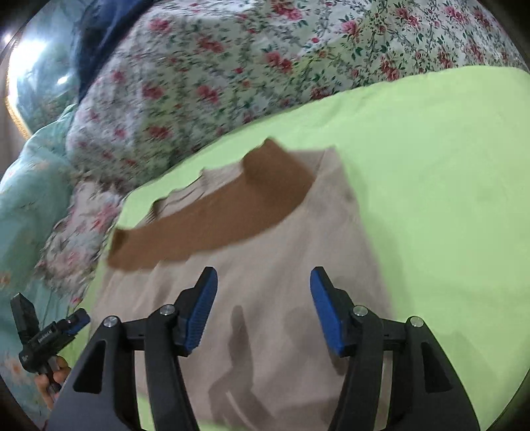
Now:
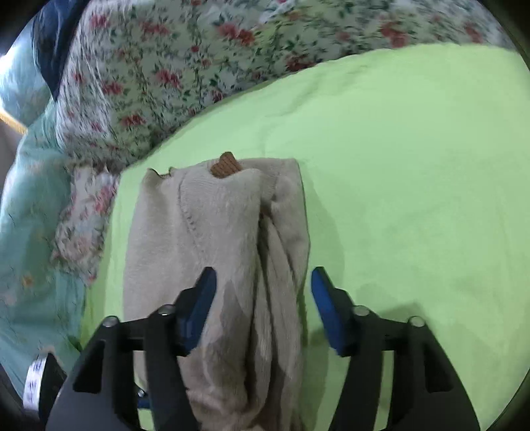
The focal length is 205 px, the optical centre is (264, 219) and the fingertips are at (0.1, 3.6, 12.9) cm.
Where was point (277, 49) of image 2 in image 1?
[306, 80]
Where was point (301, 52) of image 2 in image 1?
[323, 85]
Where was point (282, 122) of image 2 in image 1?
[315, 131]
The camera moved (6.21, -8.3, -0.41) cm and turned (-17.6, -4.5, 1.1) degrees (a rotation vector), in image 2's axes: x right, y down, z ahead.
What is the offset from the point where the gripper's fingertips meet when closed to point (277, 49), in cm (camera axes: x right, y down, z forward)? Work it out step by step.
Match in image 1: (306, 80)
Lens distortion: large, but it mostly cancels out here
Corrected for the turn = (306, 80) rotated by (17.6, 4.5, -1.1) degrees = (336, -48)
Disparity in y = -48 - 49 = -97 px
Pixels from centre = -48 - 219 = -267 px
Depth = (focal length * move down - pixels from centre * move ahead) / disparity = (205 * (-8.3) - (-267) * (-0.41)) / (-97) = (-1701.5 - 109.47) / (-97) = -1810.97 / (-97) = 18.7 cm
Right of the camera ~ 1.6 cm
Down from the camera ~ -20.9 cm
Offset = (right, down, depth) - fingertips = (1.6, -20.9, 18.7) - (0.1, 3.6, 12.9) = (1.5, -24.5, 5.8) cm
Between the fingers? no
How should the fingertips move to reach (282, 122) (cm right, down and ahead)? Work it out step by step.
Match in image 1: (315, 131)
Lens distortion: small
Corrected for the turn = (315, 131) rotated by (17.6, 4.5, -1.1) degrees = (343, 36)
Disparity in y = 36 - 122 = -86 px
Pixels from centre = 36 - 219 = -183 px
Depth = (focal length * move down - pixels from centre * move ahead) / disparity = (205 * (-8.3) - (-183) * (-0.41)) / (-86) = (-1701.5 - 75.03) / (-86) = -1776.53 / (-86) = 20.7 cm
Right of the camera ~ 2.0 cm
Down from the camera ~ -10.7 cm
Offset = (right, down, depth) - fingertips = (2.0, -10.7, 20.7) - (0.1, 3.6, 12.9) = (1.9, -14.3, 7.8) cm
Between the fingers? no
